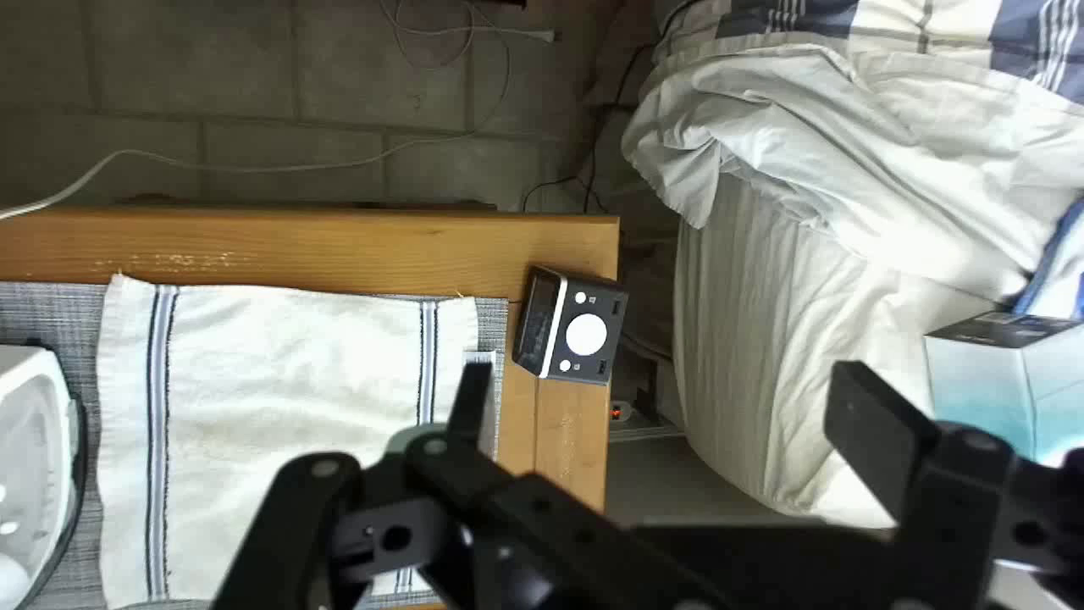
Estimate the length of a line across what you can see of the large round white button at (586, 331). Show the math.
Real span ≈ 3.9 cm
Edges: (586, 313), (586, 355)
Span in pixels = 355 - 313 = 42 px
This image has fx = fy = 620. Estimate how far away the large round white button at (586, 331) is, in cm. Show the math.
Distance from the camera = focal length · real span / span in pixels = 620 · 3.9 / 42 = 57.6 cm
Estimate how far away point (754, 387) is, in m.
0.835
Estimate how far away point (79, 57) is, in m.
1.001
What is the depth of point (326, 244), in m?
0.559
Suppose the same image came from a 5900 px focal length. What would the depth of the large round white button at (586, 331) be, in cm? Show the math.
Distance from the camera = focal length · real span / span in pixels = 5900 · 3.9 / 42 = 547.9 cm
